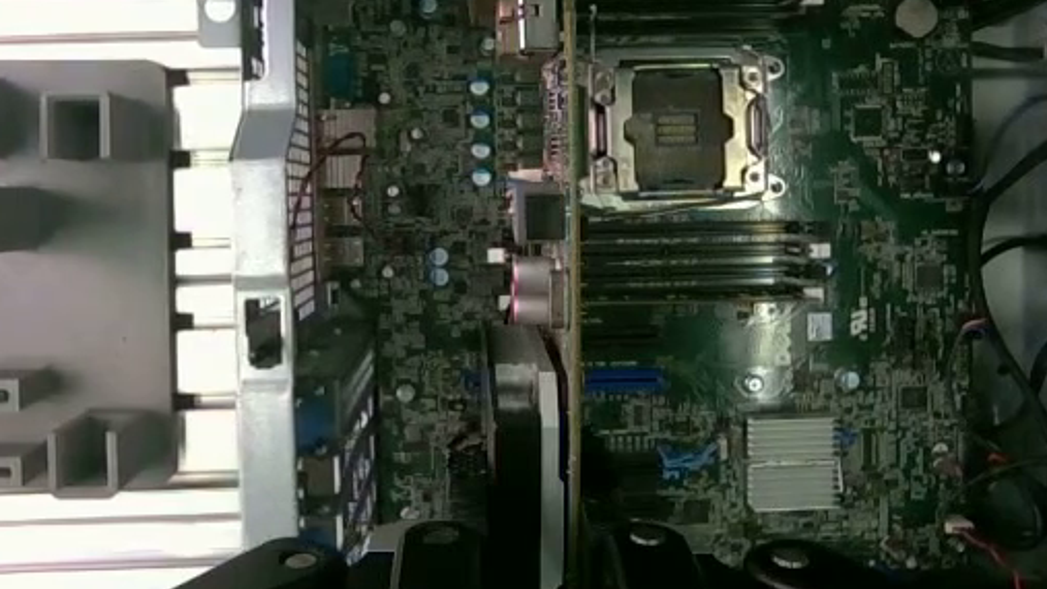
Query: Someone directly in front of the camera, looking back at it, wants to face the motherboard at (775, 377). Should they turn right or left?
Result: left
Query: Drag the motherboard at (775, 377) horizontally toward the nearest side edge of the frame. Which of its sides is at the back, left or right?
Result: left
